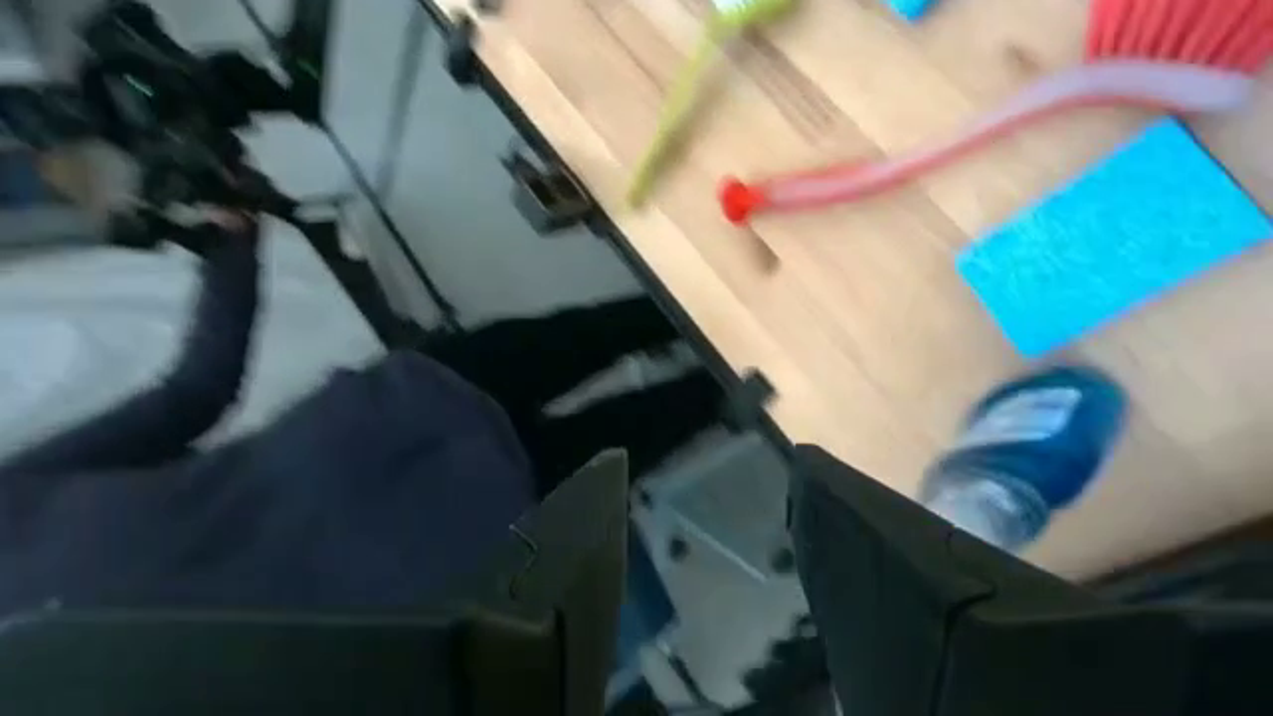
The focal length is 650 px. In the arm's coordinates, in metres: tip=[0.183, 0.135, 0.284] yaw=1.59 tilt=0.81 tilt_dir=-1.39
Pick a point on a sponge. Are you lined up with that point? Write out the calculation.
Sponge: pixel (1156, 217)
Spot straight below the gripper: (1113, 207)
Gap right in the picture ≈ 0.015 m
Gap up in the picture ≈ -0.001 m
Picture right, in the arm's axes = (cos(yaw), sin(yaw)) = (cos(1.59), sin(1.59)) = (-0.019, 1.000)
Picture up, in the arm's axes = (-sin(yaw), cos(yaw)) = (-1.000, -0.019)
Move = gap right × picture right + gap up × picture up = 0.015 × (-0.019, 1.000) + (-0.001) × (-1.000, -0.019) = (0.001, 0.015) m
Goal = tip + move = (0.183, 0.135) + (0.001, 0.015) = (0.184, 0.150) m
Distance to move = √(0.001² + 0.015²) = 0.015 m
Lined up (within 0.02 m)? 0.015 < 0.02, so yes
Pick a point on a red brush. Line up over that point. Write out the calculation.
Red brush: pixel (1178, 50)
Spot straight below the gripper: (1113, 207)
Gap right in the picture ≈ 0.004 m
Gap up in the picture ≈ 0.061 m
Picture right, in the arm's axes = (cos(yaw), sin(yaw)) = (cos(1.59), sin(1.59)) = (-0.019, 1.000)
Picture up, in the arm's axes = (-sin(yaw), cos(yaw)) = (-1.000, -0.019)
Move = gap right × picture right + gap up × picture up = 0.004 × (-0.019, 1.000) + 0.061 × (-1.000, -0.019) = (-0.061, 0.003) m
Goal = tip + move = (0.183, 0.135) + (-0.061, 0.003) = (0.122, 0.138) m
Distance to move = √((-0.061)² + 0.003²) = 0.061 m
Lined up to begin with (within 0.02 m)? 0.061 ≥ 0.02, so no
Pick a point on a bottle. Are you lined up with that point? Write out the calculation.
Bottle: pixel (1019, 468)
Spot straight below the gripper: (1113, 207)
Gap right in the picture ≈ 0.012 m (as if seen from straight overhead; perspective puts the point's pixel left of the landing spot)
Gap up in the picture ≈ -0.083 m
Picture right, in the arm's axes = (cos(yaw), sin(yaw)) = (cos(1.59), sin(1.59)) = (-0.019, 1.000)
Picture up, in the arm's axes = (-sin(yaw), cos(yaw)) = (-1.000, -0.019)
Move = gap right × picture right + gap up × picture up = 0.012 × (-0.019, 1.000) + (-0.083) × (-1.000, -0.019) = (0.083, 0.014) m
Goal = tip + move = (0.183, 0.135) + (0.083, 0.014) = (0.266, 0.149) m
Distance to move = √(0.083² + 0.014²) = 0.084 m
Lined up (within 0.02 m)? 0.084 ≥ 0.02, so no
